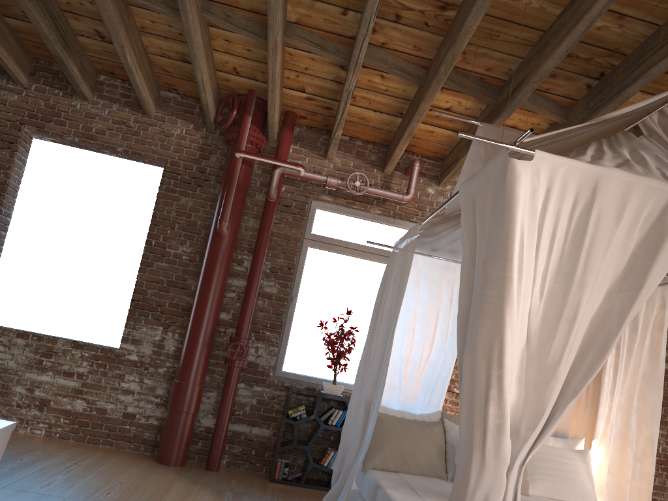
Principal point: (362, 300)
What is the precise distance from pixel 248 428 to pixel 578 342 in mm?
3852

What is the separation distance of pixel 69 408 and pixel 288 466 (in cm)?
203

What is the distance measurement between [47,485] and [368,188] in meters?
3.47

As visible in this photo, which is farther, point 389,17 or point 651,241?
point 389,17

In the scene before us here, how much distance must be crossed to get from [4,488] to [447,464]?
9.32ft

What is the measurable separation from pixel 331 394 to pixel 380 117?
2.57 metres

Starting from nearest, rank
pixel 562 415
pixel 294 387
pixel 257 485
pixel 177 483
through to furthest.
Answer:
pixel 562 415, pixel 177 483, pixel 257 485, pixel 294 387

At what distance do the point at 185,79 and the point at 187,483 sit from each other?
3.52 meters

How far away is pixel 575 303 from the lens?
2.19 m

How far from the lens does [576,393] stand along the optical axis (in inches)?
85.3

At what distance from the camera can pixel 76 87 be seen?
5153 mm

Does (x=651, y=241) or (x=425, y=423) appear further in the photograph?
(x=425, y=423)

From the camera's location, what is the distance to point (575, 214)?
2247 millimetres

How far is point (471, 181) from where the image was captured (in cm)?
265

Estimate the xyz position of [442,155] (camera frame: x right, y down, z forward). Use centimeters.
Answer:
(80, -146, 579)

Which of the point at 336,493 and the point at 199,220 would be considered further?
the point at 199,220

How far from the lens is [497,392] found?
2.11 m

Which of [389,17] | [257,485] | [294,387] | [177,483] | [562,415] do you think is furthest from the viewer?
[294,387]

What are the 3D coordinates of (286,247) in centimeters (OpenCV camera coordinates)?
(-74, -51, 559)

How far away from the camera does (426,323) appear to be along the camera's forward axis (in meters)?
4.42

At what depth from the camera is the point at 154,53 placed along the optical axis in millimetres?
4890

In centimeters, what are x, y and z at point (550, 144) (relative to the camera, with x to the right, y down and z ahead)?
(84, -70, 258)

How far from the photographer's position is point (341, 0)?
12.4ft
